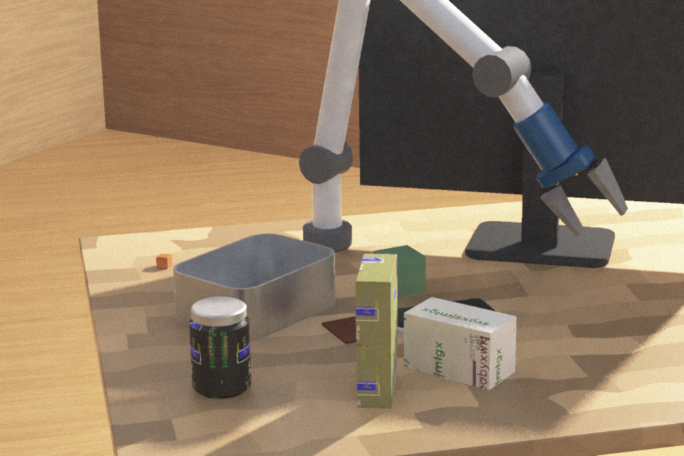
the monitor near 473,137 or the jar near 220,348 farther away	the monitor
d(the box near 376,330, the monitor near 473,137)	2 feet
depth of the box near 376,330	6 feet
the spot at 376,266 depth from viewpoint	6 feet
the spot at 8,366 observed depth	12 feet
